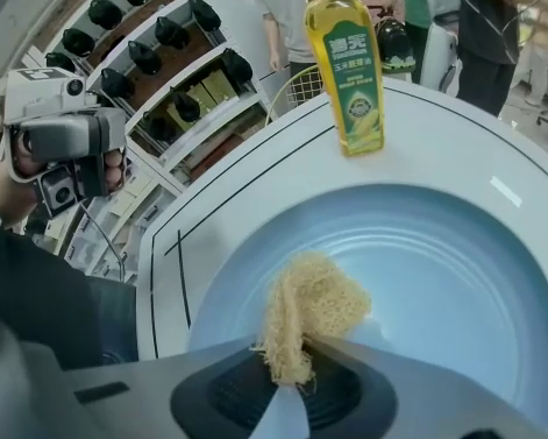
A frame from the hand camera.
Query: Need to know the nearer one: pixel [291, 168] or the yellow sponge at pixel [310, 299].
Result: The yellow sponge at pixel [310, 299].
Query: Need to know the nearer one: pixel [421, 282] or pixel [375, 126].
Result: Pixel [421, 282].
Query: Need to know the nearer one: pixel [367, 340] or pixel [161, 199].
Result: Pixel [367, 340].
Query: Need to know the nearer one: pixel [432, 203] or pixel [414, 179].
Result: Pixel [432, 203].
